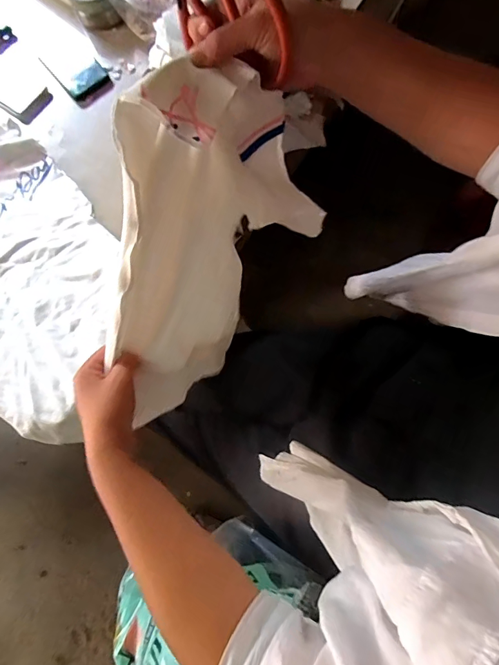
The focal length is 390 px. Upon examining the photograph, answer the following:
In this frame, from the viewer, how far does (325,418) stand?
0.508 metres

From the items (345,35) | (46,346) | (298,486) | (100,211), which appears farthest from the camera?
(100,211)

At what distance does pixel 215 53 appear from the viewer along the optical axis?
1.007ft

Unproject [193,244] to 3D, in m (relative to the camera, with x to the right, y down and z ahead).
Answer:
(-0.061, -0.095, 0.418)

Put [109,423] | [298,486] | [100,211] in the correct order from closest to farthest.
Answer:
[109,423] < [298,486] < [100,211]

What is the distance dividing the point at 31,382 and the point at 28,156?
365mm

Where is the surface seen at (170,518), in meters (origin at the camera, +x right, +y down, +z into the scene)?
(-0.068, 0.161, 0.336)

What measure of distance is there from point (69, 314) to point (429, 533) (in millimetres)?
511

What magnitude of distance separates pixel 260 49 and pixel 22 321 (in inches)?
18.69

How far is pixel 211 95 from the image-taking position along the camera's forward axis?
31.1cm

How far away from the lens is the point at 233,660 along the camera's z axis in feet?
0.870

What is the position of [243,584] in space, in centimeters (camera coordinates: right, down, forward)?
(-0.5, 20.9, 32.1)

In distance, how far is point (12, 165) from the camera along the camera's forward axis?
2.046 ft

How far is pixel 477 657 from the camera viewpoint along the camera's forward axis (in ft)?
0.555

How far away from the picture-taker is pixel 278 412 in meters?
0.580

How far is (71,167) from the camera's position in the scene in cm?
62.8

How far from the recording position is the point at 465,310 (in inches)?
17.24

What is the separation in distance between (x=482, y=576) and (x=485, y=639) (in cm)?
3.4

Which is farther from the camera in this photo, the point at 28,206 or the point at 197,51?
the point at 28,206

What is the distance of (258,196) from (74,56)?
58.9 centimetres

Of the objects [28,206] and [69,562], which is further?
[69,562]

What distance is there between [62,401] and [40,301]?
15.3 cm

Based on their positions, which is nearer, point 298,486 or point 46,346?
point 298,486
